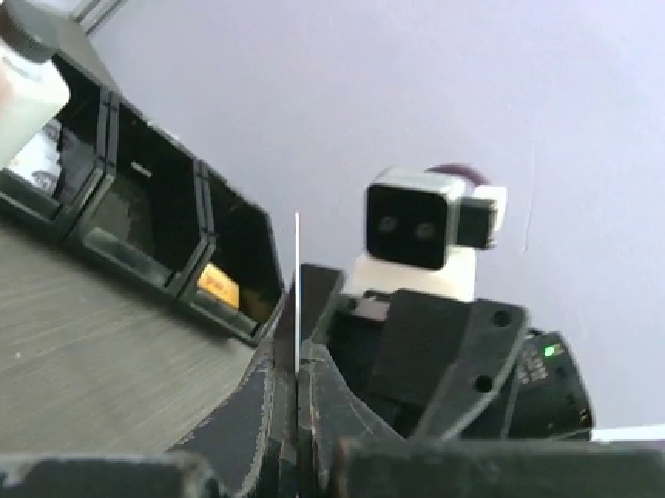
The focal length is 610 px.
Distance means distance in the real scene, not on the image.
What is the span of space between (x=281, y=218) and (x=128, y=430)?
1.279ft

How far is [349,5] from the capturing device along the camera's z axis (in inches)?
29.48

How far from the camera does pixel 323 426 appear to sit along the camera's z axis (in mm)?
90

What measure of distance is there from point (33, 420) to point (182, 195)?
0.297m

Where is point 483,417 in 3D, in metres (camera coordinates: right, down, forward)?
(0.058, 0.065, 0.233)

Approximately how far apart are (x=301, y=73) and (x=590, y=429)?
0.578 metres

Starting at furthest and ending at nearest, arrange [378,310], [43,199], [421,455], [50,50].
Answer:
[43,199], [50,50], [378,310], [421,455]

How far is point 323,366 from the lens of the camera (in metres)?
0.123

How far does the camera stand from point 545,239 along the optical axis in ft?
2.332

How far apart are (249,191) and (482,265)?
0.311 meters

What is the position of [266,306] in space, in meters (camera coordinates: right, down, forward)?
(-0.073, 0.063, 0.658)

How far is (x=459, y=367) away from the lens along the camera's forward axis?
227 mm

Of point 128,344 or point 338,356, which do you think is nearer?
point 338,356

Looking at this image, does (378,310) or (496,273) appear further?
(496,273)

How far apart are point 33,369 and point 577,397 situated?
1.165ft

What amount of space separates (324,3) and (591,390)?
0.565 metres

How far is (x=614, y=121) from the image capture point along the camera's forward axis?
682 mm

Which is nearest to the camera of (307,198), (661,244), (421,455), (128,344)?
(421,455)

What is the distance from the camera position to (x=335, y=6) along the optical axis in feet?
2.471

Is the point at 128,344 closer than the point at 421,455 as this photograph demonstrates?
No

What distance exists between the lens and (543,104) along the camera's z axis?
2.291 ft

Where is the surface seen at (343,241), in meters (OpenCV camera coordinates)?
(0.013, -0.009, 0.770)

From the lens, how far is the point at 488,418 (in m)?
0.233
